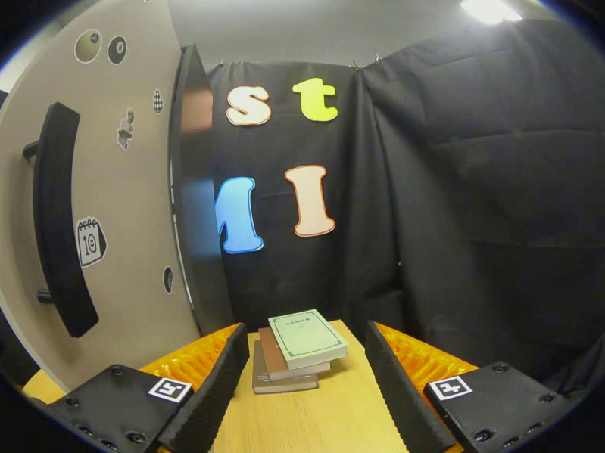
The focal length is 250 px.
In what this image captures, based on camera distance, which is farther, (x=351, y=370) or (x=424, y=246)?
(x=424, y=246)

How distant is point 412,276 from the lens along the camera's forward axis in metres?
0.778

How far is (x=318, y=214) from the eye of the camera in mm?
843

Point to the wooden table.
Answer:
[304,433]

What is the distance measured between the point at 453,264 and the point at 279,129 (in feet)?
2.607

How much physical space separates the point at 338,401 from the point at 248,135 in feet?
3.062

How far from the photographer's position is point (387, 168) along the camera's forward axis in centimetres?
82.4

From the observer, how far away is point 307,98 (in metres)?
0.841

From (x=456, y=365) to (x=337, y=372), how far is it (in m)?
0.572

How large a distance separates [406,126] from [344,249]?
0.564 meters

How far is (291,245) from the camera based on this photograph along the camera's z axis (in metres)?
0.827

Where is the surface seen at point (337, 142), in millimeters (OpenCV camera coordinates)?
(131, -361, 859)

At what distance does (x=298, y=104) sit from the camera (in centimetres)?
83.2

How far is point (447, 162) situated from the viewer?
2.091ft

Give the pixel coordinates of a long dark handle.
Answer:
[58, 218]

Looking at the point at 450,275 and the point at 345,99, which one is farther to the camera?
the point at 345,99

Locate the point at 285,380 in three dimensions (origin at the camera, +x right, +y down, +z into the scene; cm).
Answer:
(-4.1, 41.6, 46.6)

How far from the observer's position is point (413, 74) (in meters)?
0.656
